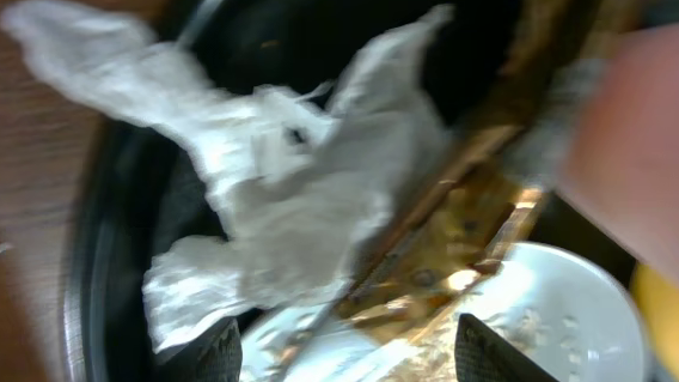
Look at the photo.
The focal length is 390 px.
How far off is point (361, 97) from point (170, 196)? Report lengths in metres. That's roughly 0.064 metres.
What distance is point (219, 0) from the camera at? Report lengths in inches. Depth: 3.5 inches.
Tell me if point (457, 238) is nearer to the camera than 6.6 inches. yes
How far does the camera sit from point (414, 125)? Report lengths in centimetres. Approximately 10.0 centimetres.
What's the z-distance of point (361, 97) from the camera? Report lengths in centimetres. Somewhere near 10.0 centimetres.
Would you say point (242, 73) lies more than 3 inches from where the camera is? yes
